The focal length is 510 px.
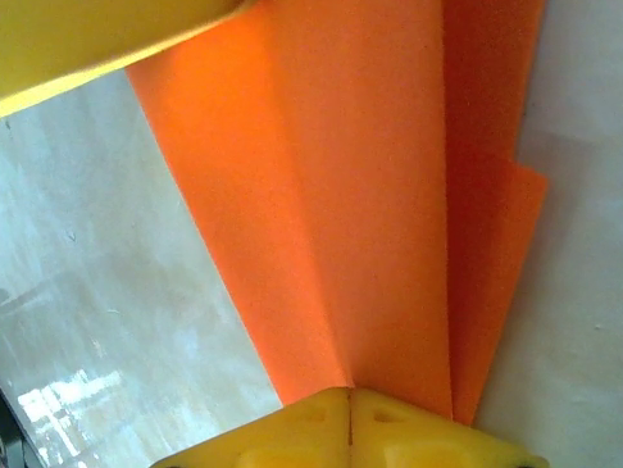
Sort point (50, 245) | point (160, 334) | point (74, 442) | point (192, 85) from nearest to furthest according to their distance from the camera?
point (192, 85) → point (160, 334) → point (50, 245) → point (74, 442)

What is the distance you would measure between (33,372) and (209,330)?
7.16 inches

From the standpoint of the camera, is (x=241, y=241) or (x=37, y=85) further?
(x=241, y=241)

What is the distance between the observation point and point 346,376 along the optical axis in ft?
0.297

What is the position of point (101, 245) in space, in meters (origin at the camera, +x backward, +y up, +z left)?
(-0.162, -0.004, 0.065)

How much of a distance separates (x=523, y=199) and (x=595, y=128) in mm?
12

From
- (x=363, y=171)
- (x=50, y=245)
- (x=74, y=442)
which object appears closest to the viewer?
(x=363, y=171)

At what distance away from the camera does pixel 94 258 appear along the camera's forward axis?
6.63 inches

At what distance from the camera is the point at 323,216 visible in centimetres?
8.4

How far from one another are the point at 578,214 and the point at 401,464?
42 mm

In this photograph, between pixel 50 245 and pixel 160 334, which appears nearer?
pixel 160 334

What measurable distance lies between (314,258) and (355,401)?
0.025m

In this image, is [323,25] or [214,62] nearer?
[323,25]

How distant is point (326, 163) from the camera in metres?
0.080

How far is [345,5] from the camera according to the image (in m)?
0.068

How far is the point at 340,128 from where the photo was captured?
0.246 ft

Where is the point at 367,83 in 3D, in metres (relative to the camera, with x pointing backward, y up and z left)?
(-0.069, 0.021, -0.008)

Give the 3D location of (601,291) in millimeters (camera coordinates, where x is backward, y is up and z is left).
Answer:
(-58, -7, -35)

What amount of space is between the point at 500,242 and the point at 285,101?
0.041 m

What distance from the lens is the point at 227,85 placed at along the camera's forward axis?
93 millimetres

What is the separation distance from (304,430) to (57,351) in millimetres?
186

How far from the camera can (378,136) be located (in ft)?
0.232

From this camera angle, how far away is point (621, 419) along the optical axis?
60mm
